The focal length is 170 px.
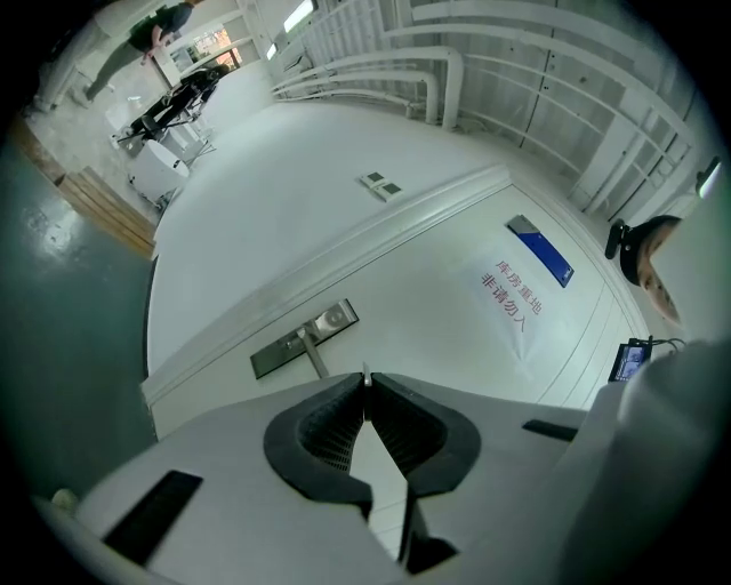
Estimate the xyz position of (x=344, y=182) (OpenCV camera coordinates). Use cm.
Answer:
(-8.6, -45.9, 65.9)

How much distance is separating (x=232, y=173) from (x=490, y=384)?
6.286 ft

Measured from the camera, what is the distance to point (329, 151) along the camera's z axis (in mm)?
819

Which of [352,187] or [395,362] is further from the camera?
[352,187]

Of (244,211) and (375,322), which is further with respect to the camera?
(244,211)

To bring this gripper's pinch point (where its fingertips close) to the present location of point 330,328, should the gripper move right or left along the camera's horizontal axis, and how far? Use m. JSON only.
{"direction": "left", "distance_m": 0.094}

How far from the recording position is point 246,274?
537 mm

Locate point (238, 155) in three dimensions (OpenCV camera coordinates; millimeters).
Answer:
(-1251, -1332, 1215)

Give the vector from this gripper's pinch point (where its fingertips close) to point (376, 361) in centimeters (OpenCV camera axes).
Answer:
(1.9, 11.4, 27.6)

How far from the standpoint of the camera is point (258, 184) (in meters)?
0.807

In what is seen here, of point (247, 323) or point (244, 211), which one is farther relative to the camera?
point (244, 211)

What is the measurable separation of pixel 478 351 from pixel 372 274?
0.332m

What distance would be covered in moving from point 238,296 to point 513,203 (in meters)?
1.061

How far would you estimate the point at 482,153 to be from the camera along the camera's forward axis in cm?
65.1

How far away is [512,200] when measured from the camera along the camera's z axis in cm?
51.4

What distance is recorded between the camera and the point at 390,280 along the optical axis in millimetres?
461

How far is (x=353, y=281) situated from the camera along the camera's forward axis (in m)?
0.476

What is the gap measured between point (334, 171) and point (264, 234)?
0.431m

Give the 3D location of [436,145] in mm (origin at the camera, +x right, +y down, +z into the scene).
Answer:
(378, -761, 710)

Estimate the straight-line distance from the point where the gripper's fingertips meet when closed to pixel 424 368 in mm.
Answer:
308

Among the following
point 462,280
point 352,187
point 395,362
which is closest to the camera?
point 395,362

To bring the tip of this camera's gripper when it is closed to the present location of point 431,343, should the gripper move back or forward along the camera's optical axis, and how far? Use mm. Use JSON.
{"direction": "forward", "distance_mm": 271}

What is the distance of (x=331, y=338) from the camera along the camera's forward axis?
0.423 meters

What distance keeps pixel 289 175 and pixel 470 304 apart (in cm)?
100.3

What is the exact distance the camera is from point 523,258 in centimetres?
41.8

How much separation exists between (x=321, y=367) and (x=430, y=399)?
0.377 metres

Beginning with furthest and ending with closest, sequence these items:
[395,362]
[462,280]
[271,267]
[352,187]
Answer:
[352,187]
[271,267]
[462,280]
[395,362]
